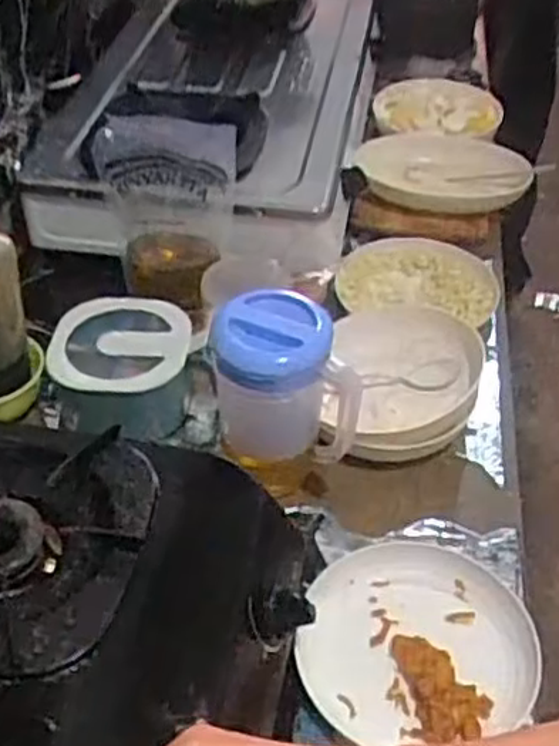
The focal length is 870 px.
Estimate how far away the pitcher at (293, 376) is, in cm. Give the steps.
Edge pixels: (281, 289), (281, 462)
Physical size ≈ 15.3 cm
Size in pixels = 462 - 289 = 173 px
Distance = focal length * physical size / size in pixels = 870 * 15.3 / 173 = 76.9 cm
